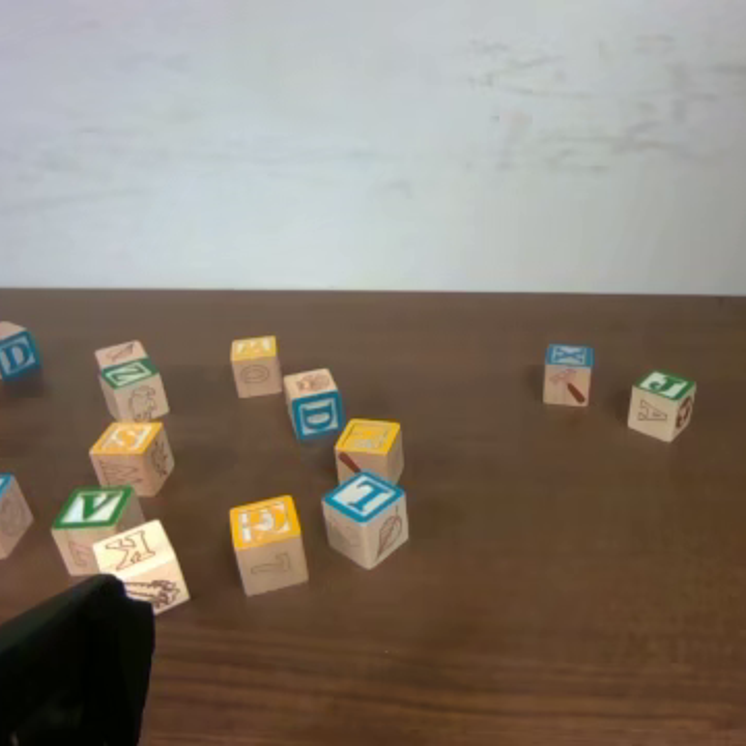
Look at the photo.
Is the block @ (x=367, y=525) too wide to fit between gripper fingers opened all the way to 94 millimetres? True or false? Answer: false
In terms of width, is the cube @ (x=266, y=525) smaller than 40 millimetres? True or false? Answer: true
